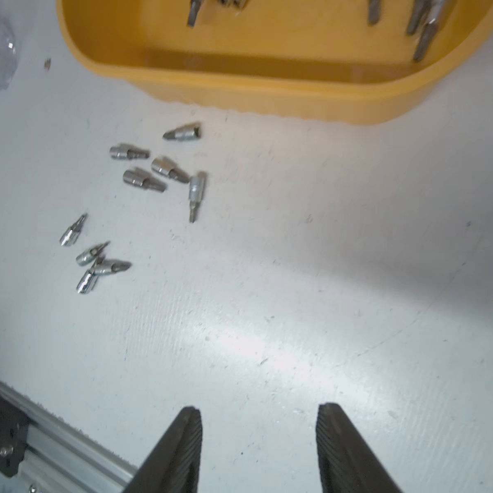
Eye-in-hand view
Which way is the shallow yellow plastic storage box located at (280, 57), left or right of the gripper jaws?
Answer: right
From the fingertips, how far forward (along the gripper axis) is the shallow yellow plastic storage box located at (280, 57) (cm)? A rough figure will do.
Answer: 16
The shallow yellow plastic storage box located at (280, 57): does the gripper go up or down in its camera picture to point straight at it?
Answer: up
